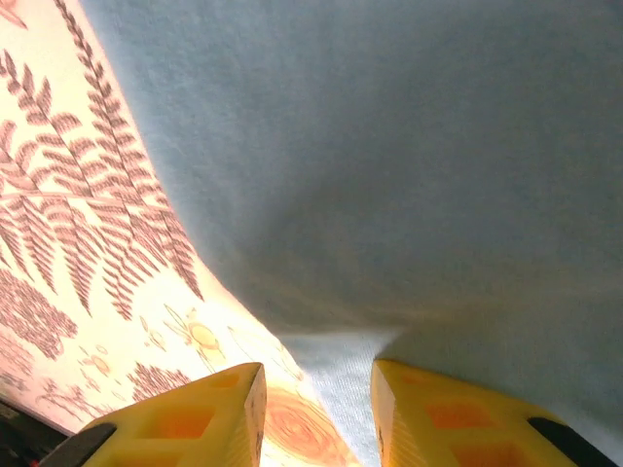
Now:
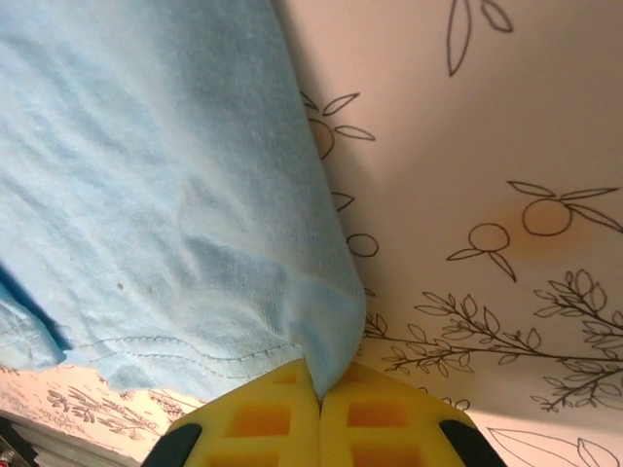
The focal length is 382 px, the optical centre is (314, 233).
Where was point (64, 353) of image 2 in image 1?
out of view
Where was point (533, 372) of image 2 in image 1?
out of view
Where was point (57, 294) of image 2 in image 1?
out of view
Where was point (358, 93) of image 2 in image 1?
out of view
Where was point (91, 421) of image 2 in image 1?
out of view
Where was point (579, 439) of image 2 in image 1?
out of view
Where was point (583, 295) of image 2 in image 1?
out of view
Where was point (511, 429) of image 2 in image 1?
out of view
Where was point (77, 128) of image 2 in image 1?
out of view
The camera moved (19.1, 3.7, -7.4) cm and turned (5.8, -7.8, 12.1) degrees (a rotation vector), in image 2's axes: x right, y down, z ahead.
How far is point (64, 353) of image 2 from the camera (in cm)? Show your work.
Same point in image 1: out of view, so can't triangulate
Depth by eye ~ 16.6 cm
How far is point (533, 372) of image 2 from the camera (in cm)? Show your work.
Same point in image 1: out of view, so can't triangulate
Depth by eye ~ 7.4 cm
